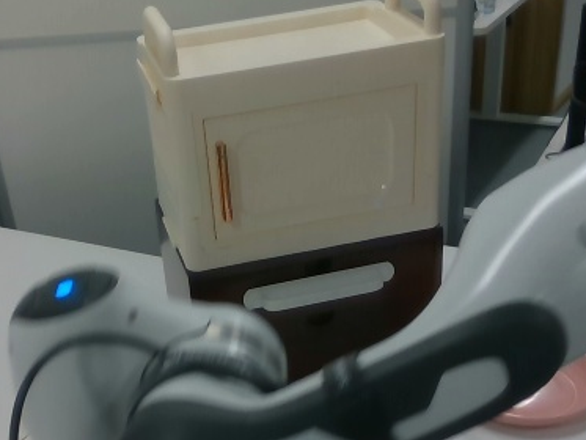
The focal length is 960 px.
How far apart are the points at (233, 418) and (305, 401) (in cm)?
4.0
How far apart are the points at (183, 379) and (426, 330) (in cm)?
14.0
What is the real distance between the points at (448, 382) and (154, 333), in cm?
18.7
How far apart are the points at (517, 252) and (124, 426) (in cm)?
26.2
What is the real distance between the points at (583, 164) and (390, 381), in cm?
16.4
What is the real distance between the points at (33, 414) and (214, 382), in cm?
13.0
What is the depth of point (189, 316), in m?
0.598
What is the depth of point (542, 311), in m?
0.496
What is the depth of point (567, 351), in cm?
51.6
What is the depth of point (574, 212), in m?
0.511
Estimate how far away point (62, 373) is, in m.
0.578
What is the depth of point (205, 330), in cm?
59.3
